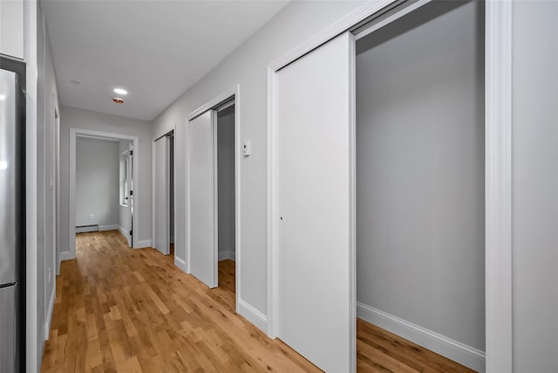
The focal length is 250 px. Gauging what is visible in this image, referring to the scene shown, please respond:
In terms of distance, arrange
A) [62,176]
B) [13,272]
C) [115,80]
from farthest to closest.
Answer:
1. [62,176]
2. [115,80]
3. [13,272]

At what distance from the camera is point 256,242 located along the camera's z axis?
218cm

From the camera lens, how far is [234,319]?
2.28 meters

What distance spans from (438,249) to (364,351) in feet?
3.04

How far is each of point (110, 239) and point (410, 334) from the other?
599 centimetres

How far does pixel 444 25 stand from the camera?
177 cm

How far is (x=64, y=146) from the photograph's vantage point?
4.18m

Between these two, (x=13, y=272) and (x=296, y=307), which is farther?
(x=296, y=307)

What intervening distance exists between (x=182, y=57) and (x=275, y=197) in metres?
1.88

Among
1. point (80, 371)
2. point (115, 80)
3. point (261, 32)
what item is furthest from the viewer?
point (115, 80)

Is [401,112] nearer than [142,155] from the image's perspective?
Yes

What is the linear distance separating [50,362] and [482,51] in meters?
3.55

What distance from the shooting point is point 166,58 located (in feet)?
8.71

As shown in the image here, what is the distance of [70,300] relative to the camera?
264 centimetres

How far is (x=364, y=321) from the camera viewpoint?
2256mm

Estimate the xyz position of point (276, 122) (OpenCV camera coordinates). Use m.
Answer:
(-0.02, -0.50, 1.98)

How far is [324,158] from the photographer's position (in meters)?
1.60

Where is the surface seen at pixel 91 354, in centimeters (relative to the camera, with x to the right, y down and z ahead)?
(-135, 121, 180)

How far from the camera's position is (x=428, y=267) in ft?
6.21

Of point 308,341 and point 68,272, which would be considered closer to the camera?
point 308,341

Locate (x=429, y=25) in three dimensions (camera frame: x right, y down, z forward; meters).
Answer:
(1.11, -1.19, 1.85)

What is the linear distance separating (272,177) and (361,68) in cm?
133

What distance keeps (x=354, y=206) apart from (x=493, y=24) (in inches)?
38.3
